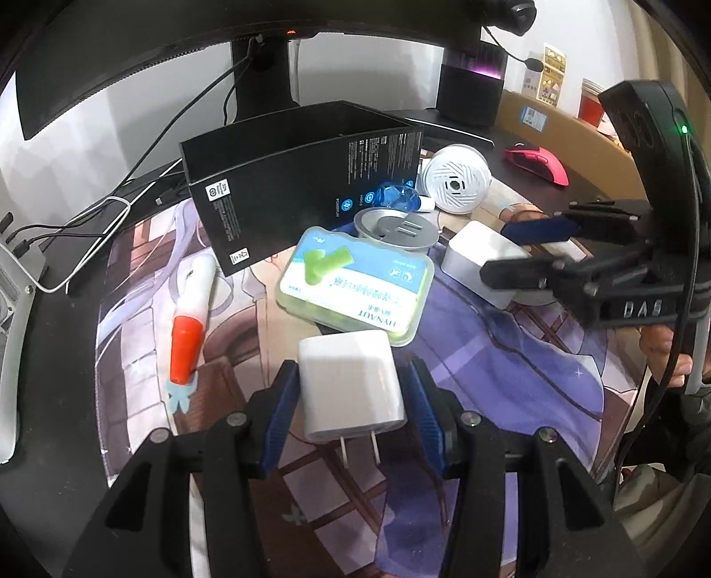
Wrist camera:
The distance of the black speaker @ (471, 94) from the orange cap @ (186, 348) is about 60.0 cm.
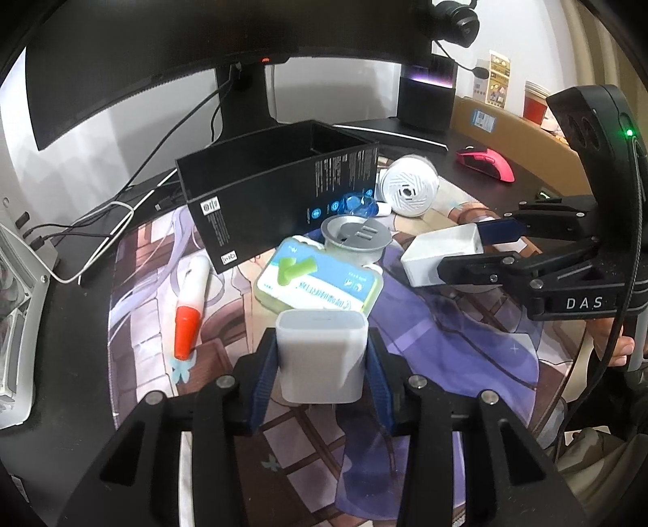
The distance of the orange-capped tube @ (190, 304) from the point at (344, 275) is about 11.0 cm.
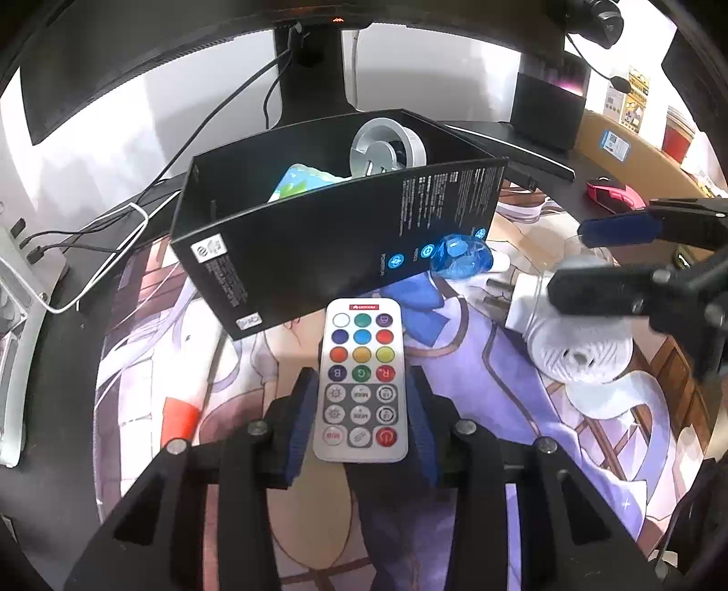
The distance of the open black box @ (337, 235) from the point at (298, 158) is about 11.5 cm.
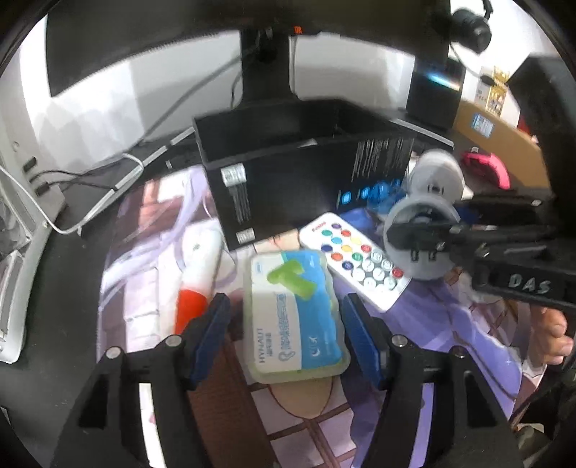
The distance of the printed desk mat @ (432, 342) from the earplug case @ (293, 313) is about 9.8 cm.
